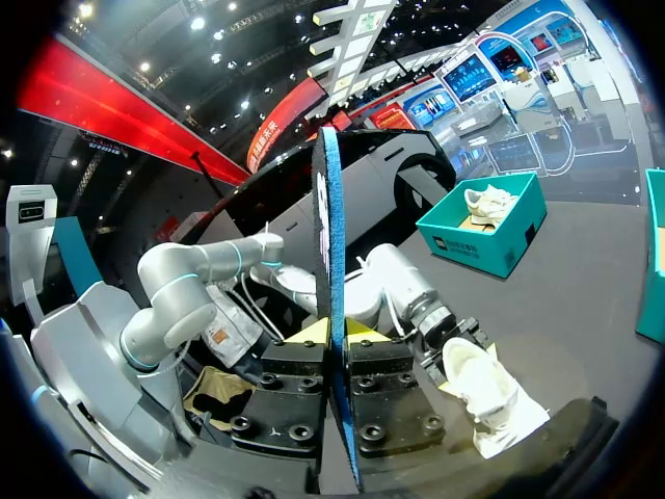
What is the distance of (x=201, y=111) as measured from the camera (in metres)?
4.344

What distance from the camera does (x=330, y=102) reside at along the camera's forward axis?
578.7 centimetres

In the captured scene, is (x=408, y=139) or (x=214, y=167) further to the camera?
(x=214, y=167)

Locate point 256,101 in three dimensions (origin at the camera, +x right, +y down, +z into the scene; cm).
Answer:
(-236.3, -402.9, 520.6)

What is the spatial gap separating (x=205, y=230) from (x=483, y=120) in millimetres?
7337

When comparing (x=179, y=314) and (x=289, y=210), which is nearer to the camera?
(x=179, y=314)

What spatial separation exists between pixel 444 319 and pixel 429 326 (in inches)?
1.07

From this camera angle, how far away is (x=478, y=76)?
4239 millimetres

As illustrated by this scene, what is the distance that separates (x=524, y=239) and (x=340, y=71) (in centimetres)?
721.7

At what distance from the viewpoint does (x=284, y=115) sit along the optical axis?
17.505 feet

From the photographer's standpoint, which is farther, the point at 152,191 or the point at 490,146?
the point at 152,191

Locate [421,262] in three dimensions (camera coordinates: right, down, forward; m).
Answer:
(0.322, 0.088, 0.798)

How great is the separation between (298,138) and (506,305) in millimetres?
6274

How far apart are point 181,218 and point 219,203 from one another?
3.869 meters

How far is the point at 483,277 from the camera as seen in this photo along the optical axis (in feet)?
1.629

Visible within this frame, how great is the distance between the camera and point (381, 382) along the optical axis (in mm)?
69

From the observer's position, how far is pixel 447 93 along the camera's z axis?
5362 mm

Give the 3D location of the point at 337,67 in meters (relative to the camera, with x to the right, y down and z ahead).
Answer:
(0.001, -5.241, 5.204)

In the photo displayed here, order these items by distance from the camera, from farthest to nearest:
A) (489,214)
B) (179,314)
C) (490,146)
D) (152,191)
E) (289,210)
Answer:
(152,191) > (490,146) > (289,210) > (489,214) > (179,314)

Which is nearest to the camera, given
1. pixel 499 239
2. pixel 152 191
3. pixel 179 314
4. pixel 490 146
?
pixel 179 314

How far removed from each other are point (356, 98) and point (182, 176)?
5.882 m

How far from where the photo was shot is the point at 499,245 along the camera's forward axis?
16.05 inches

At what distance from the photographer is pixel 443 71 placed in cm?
512.4
